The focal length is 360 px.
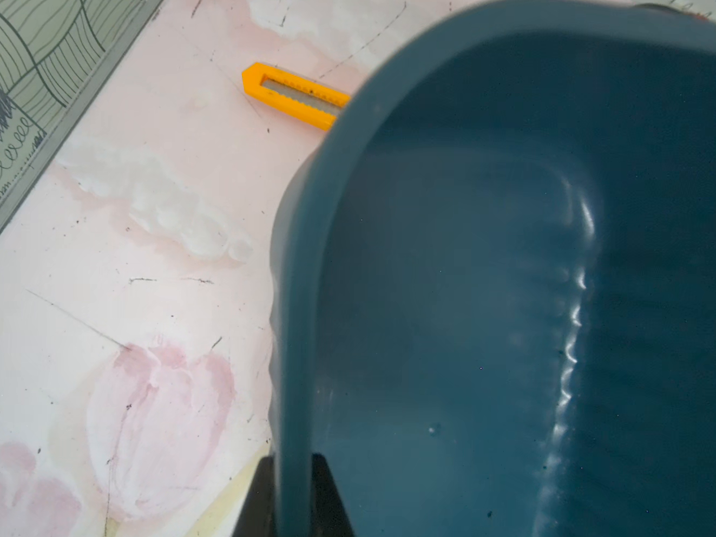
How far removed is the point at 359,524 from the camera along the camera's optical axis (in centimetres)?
15.4

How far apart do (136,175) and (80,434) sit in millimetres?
162

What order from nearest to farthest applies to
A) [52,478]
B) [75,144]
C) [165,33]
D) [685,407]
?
[685,407], [52,478], [75,144], [165,33]

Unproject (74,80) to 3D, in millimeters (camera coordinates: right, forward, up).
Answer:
(-236, 268, 148)

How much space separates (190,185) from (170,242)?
0.131 feet

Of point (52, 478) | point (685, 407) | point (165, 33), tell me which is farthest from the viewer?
point (165, 33)

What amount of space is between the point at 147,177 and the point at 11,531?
0.717ft

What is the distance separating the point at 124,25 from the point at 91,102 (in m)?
0.11

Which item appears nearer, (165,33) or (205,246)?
(205,246)

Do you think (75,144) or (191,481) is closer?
(191,481)

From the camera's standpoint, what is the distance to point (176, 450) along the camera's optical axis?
0.21 m

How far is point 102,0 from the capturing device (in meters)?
0.26

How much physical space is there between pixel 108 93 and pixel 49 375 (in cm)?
18.9

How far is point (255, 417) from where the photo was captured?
0.22 metres

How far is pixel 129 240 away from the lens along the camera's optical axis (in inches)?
8.79

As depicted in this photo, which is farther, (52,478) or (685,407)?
(52,478)

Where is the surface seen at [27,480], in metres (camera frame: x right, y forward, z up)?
(-0.198, 0.186, -0.120)

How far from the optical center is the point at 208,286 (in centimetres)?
22.8

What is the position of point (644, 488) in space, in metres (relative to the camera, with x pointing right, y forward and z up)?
(0.113, 0.170, -0.083)

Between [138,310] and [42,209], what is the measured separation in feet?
0.32

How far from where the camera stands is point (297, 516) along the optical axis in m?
0.07

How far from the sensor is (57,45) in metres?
0.24

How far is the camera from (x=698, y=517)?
6.22 inches
